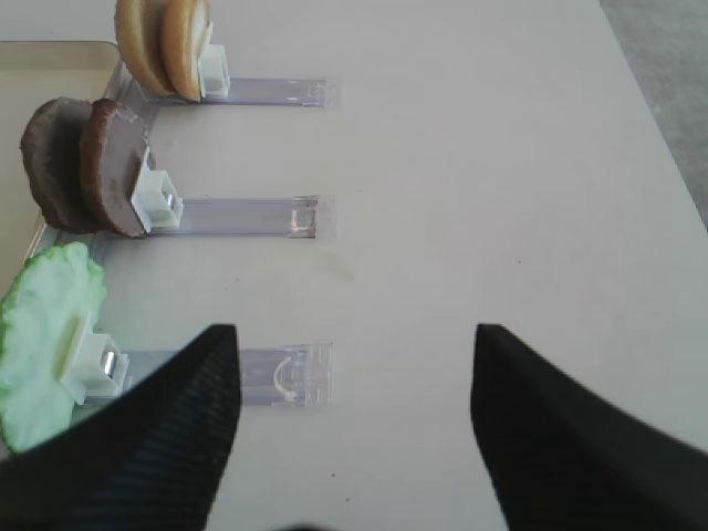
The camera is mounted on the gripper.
(1) Advance the TCP 64 mm along its approach direction: would it remain short of the lettuce at [50, 337]? Yes or no?
Solution: yes
(2) how much do we shift the wrist sideways to center the fingers on the lettuce at [50, 337]
Give it in millimetres.
Solution: left: 155 mm
